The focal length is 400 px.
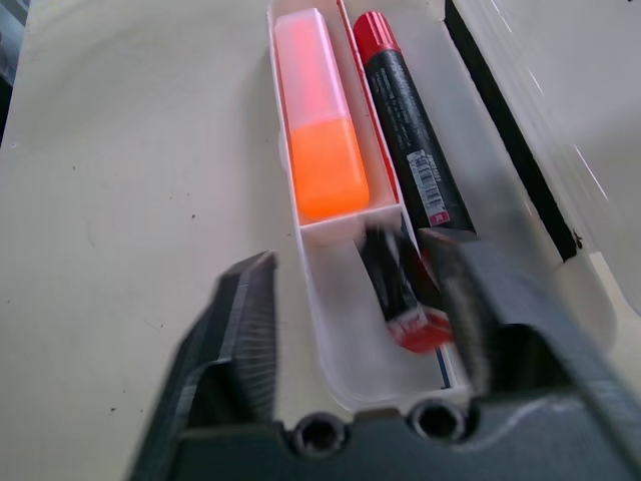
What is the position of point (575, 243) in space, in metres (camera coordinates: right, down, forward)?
(0.080, 0.001, 0.120)

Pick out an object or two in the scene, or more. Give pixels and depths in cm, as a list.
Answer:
- tiny black-and-red stub [401, 298]: 12.2 cm

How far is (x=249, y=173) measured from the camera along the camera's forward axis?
0.563ft

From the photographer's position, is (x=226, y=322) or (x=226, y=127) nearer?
(x=226, y=322)

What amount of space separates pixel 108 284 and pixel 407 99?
0.455ft

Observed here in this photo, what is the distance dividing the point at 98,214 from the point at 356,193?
4.51 inches

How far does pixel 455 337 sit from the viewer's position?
0.08m

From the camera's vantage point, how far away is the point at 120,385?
0.454ft

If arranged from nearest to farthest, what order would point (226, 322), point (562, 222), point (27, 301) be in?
point (226, 322), point (562, 222), point (27, 301)

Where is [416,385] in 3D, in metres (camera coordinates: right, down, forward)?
(0.031, 0.045, 0.122)

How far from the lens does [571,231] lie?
4.81 inches

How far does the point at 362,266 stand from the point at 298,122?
0.205 ft

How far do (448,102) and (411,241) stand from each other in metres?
0.08

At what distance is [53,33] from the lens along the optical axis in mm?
237

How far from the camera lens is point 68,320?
152mm

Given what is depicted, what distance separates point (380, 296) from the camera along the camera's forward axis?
0.418 feet

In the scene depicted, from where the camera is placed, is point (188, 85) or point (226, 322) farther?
point (188, 85)

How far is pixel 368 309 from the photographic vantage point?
0.14m
